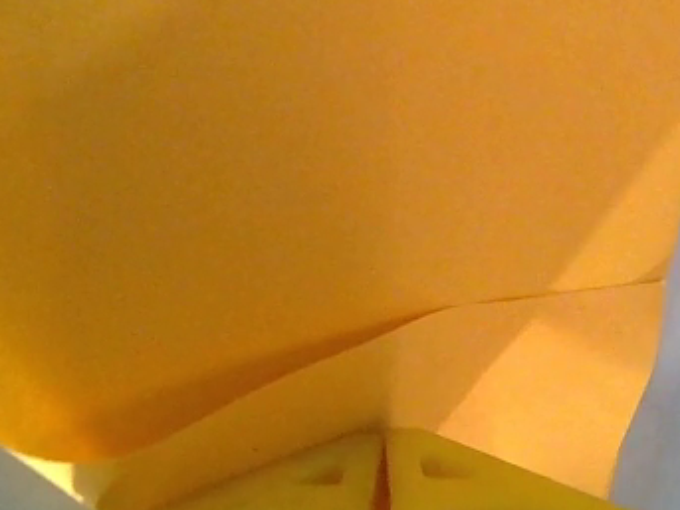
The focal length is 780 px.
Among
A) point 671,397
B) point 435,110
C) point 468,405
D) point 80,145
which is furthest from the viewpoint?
point 671,397

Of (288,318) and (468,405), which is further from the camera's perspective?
(468,405)

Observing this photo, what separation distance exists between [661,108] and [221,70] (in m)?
0.070

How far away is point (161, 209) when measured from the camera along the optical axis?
2.68 inches

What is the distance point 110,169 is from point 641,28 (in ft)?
0.237

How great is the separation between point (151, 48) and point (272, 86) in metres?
0.012

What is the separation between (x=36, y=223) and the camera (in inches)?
2.44

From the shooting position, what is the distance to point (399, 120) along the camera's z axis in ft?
0.264

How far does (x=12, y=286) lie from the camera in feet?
0.206

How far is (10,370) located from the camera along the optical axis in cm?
6.5

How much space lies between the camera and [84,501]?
0.074 m

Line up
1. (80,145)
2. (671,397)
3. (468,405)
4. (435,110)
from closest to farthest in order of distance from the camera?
(80,145) → (435,110) → (468,405) → (671,397)

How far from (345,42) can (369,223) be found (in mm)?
20

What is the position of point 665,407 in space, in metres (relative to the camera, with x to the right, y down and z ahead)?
(0.059, 0.027, 0.142)

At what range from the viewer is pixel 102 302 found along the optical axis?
0.068 metres

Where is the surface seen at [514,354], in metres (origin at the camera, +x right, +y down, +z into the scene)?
(0.024, 0.013, 0.106)

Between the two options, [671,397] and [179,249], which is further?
[671,397]

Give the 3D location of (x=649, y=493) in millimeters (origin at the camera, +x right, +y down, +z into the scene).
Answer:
(58, 45, 150)

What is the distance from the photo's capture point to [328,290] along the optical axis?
0.083 m

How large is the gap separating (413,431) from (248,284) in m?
0.028

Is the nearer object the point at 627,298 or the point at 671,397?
the point at 627,298

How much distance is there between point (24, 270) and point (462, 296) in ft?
0.172

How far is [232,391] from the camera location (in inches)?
3.17
